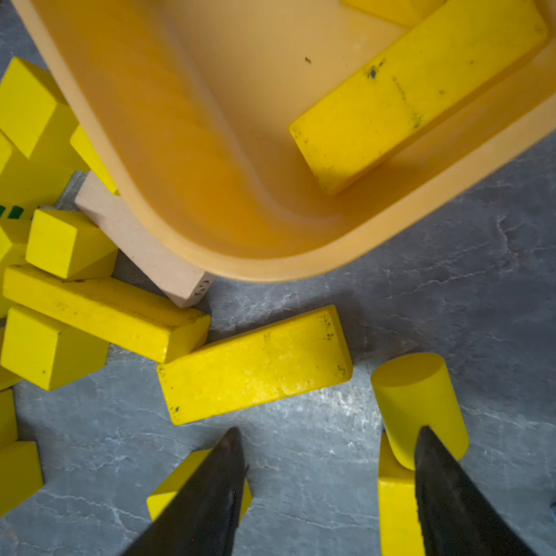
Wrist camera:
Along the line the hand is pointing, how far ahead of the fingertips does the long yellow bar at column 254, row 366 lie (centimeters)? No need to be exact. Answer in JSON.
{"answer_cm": 4}
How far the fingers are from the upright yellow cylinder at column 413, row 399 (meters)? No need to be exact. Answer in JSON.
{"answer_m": 0.03}
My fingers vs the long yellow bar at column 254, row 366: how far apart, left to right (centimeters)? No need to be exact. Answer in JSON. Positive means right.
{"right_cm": -3}
